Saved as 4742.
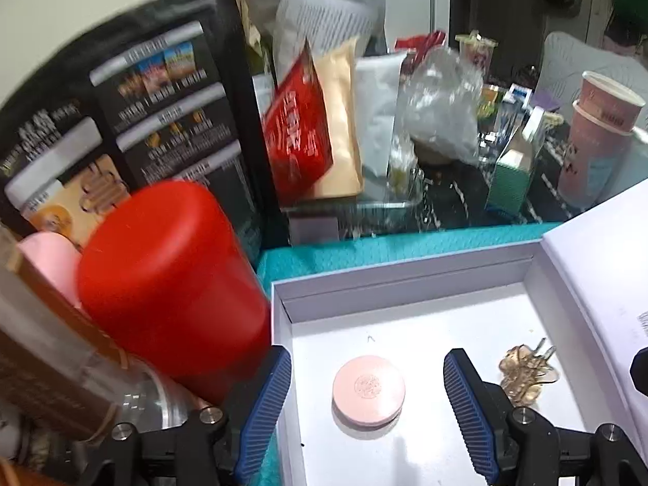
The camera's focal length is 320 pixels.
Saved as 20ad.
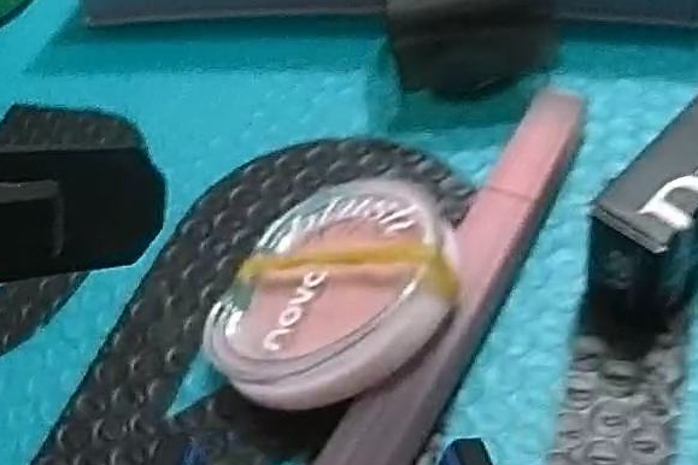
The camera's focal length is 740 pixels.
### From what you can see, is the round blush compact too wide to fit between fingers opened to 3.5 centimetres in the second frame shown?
yes

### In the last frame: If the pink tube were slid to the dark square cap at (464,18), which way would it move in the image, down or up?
up

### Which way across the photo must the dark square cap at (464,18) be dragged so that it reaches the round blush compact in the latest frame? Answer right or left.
left

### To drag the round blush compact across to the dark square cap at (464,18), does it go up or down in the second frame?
up

